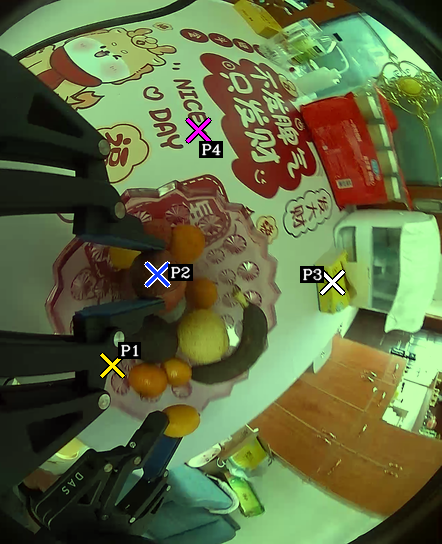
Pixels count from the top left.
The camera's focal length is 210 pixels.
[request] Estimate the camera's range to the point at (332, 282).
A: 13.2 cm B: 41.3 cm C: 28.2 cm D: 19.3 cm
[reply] B
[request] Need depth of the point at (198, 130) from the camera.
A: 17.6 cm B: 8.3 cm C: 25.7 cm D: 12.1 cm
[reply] C
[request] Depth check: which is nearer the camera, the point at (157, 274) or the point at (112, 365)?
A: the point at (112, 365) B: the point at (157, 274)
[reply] B
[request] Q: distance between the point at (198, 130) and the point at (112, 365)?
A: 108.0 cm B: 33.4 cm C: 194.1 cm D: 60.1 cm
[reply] B
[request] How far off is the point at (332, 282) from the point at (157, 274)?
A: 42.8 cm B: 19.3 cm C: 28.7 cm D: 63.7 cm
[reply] A
